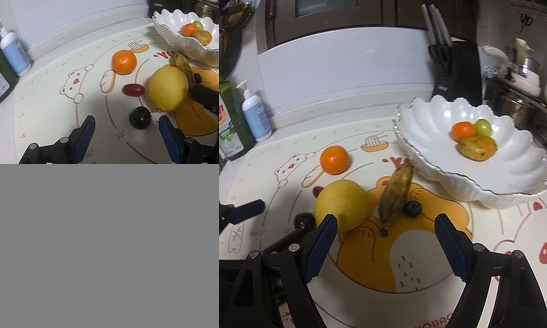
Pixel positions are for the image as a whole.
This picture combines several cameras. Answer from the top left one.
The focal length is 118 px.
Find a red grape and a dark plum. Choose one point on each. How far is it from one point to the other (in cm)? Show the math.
Red grape: pixel (133, 89), depth ~ 17.3 cm
Dark plum: pixel (140, 118), depth ~ 13.5 cm
Offset in the image plane ~ 3.4 cm
Depth offset = 17.3 - 13.5 = 3.8 cm
Straight-line distance = sqrt(offset in the image plane**2 + depth offset**2) = sqrt(3.4**2 + 3.8**2) = 5.1 cm
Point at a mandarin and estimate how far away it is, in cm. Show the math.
Pixel: (124, 62)
Edges: (111, 62), (137, 62)
Size in the image = 137 - 111 = 26 px
True size ~ 4.5 cm
Distance = focal length * true size / size in the image = 118 * 4.5 / 26 = 20.4 cm
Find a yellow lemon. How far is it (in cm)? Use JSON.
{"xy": [168, 89], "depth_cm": 13.0}
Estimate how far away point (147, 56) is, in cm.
24.8
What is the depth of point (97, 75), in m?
0.218
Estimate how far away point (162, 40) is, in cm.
29.9
